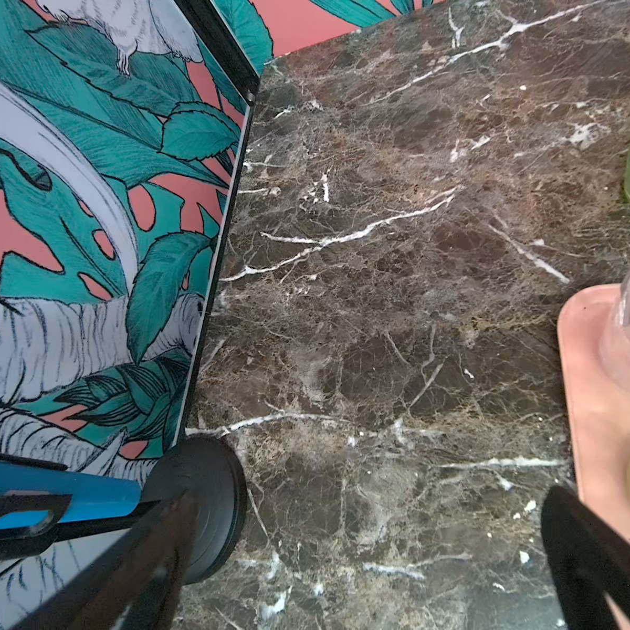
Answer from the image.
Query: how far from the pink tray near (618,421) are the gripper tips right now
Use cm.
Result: 23.9 centimeters
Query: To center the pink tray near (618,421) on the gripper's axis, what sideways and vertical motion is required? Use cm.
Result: 18.1 centimeters right and 9.3 centimeters down
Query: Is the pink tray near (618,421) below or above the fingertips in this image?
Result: above
